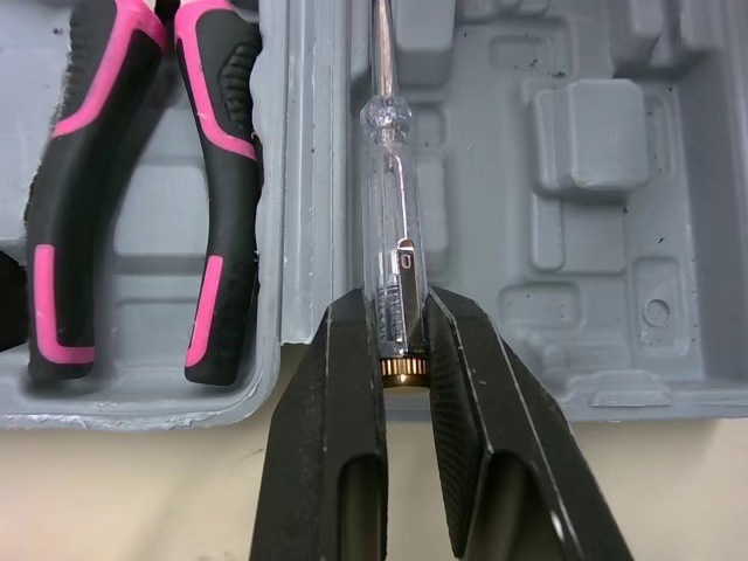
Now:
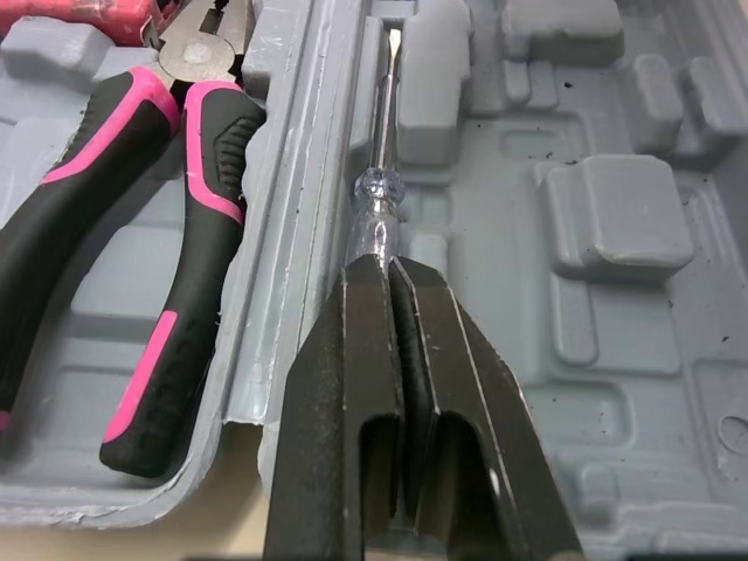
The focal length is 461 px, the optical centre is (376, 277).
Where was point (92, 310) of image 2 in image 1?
[136, 251]
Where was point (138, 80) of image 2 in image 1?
[122, 5]
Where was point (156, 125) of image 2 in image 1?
[149, 56]
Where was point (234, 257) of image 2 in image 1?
[260, 199]
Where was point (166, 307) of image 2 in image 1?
[210, 252]
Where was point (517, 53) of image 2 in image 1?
out of view
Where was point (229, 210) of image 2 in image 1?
[245, 150]
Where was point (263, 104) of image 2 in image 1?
[253, 18]
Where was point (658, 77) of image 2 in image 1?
out of view
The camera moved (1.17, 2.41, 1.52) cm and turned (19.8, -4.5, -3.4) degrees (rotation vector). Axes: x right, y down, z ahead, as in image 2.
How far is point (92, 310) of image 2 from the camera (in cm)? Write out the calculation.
Same point in image 1: (136, 251)
Lens distortion: small
With the camera's turn undone = (136, 251) rotated by (-19.8, 4.5, 3.4) degrees = (170, 399)
Disparity in y = 399 - 310 = 89 px
Pixels from centre = 399 - 277 = 122 px
Depth = (focal length * move down - pixels from centre * move ahead) / disparity = (461 * 2.41 - 122 * 1.52) / 89 = (1111.01 - 185.44) / 89 = 925.57 / 89 = 10.4 cm
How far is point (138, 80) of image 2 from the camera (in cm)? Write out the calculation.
Same point in image 1: (122, 5)
Lens distortion: small
With the camera's turn undone = (122, 5) rotated by (-19.8, 4.5, 3.4) degrees = (205, 184)
Disparity in y = 184 - 80 = 104 px
Pixels from centre = 184 - 277 = -93 px
Depth = (focal length * move down - pixels from centre * move ahead) / disparity = (461 * 2.41 - (-93) * 1.52) / 104 = (1111.01 - (-141.36)) / 104 = 1252.37 / 104 = 12.0 cm
